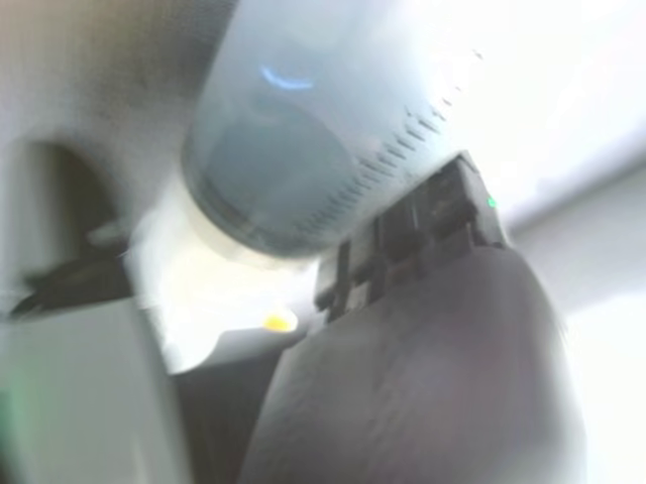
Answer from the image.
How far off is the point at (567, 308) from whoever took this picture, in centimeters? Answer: The point at (567, 308) sits about 28.6 centimeters away.
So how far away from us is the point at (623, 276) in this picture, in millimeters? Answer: 259 millimeters.
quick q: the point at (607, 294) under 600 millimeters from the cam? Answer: yes
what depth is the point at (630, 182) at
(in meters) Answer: I'd estimate 0.257 meters.
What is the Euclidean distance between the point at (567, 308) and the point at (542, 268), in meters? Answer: They're about 0.039 meters apart.
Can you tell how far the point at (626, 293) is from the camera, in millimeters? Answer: Looks like 257 millimeters.
